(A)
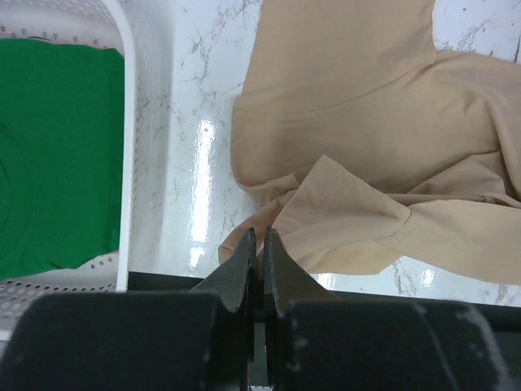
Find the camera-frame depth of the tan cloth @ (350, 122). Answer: ~14.9 inches
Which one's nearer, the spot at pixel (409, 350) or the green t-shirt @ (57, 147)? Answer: The spot at pixel (409, 350)
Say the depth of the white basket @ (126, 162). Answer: ~11.4 inches
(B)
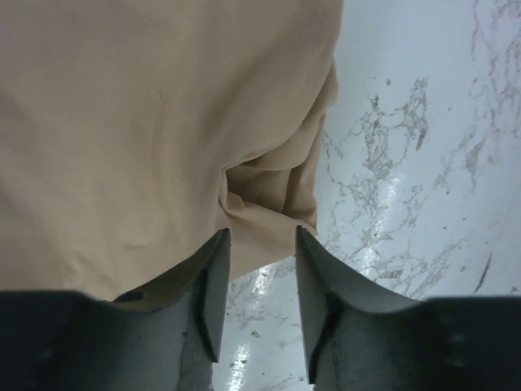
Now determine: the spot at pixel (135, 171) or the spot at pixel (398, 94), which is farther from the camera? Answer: The spot at pixel (398, 94)
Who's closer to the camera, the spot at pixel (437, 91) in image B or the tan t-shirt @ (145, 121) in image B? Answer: The tan t-shirt @ (145, 121) in image B
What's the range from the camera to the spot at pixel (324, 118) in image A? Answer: ~14.8 inches
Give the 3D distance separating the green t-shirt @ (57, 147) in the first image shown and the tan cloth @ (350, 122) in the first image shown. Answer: ~12.2 inches
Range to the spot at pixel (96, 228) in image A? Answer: ~12.7 inches
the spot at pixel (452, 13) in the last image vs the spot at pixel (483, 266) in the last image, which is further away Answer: The spot at pixel (483, 266) in the last image
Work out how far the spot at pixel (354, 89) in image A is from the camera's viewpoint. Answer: ~14.5 inches
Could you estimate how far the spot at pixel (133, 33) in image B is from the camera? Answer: ~7.0 inches
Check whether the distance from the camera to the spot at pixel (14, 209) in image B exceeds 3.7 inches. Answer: Yes
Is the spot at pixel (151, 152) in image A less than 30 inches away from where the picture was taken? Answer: Yes
